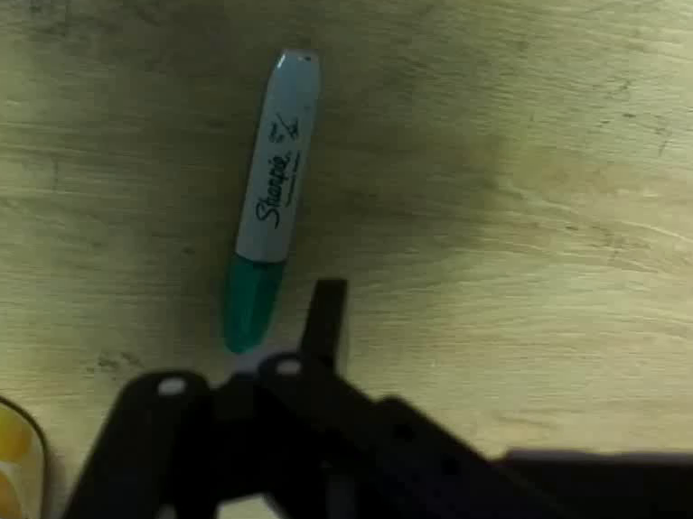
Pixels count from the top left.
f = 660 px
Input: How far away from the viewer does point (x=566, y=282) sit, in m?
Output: about 0.344m
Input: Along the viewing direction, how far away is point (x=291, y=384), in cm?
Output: about 11.2cm
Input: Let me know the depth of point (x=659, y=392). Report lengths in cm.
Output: about 41.4cm
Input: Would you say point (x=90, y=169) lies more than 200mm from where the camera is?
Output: yes
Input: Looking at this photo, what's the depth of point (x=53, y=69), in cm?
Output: about 23.5cm
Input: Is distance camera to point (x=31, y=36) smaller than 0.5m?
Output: yes
